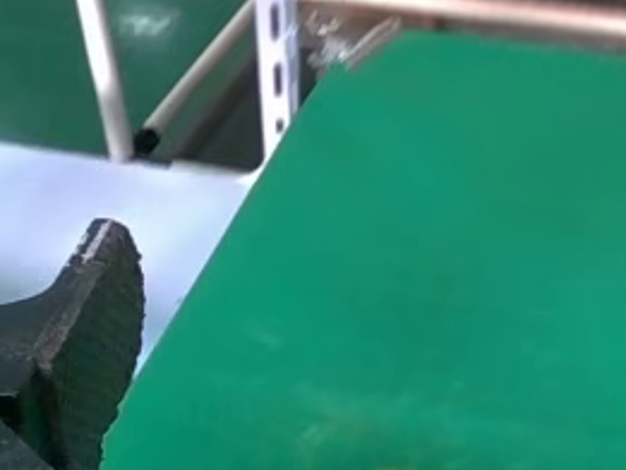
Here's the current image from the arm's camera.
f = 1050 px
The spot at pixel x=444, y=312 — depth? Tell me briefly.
Looks like 571 millimetres.
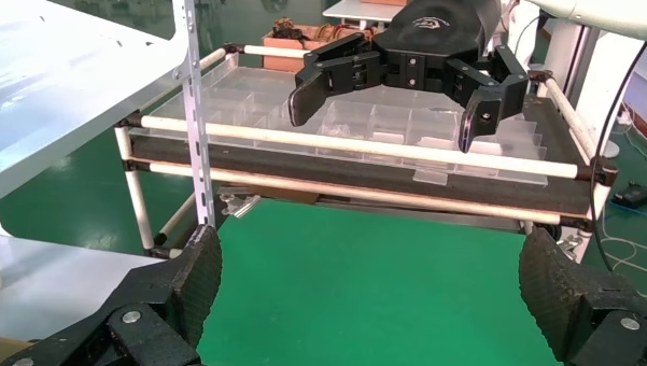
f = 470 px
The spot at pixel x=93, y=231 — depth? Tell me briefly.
Looks like 2153 millimetres.
